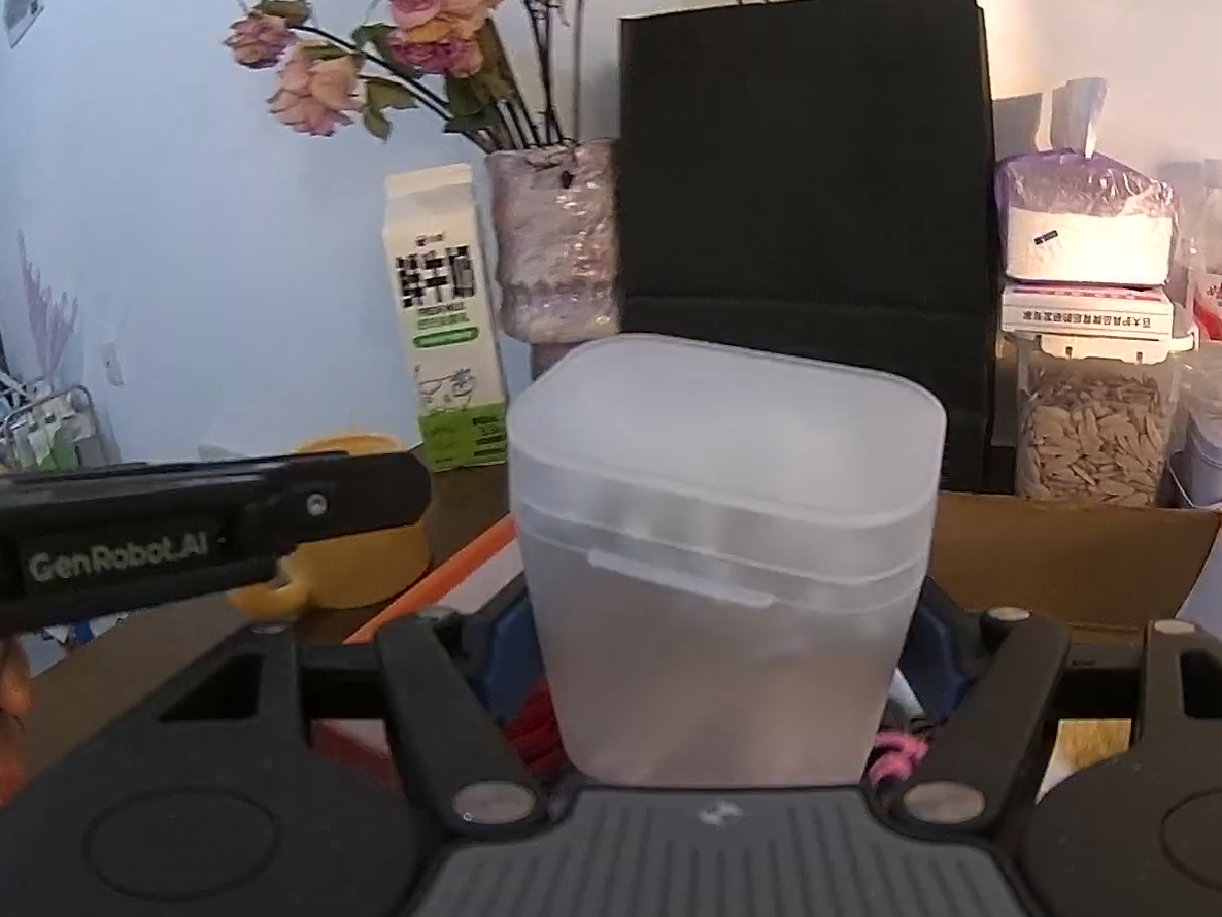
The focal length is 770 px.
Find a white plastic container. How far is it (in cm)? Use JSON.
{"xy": [721, 516], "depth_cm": 9.2}
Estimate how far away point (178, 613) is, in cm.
38.9
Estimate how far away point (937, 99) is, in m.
0.41
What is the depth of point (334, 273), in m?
0.83
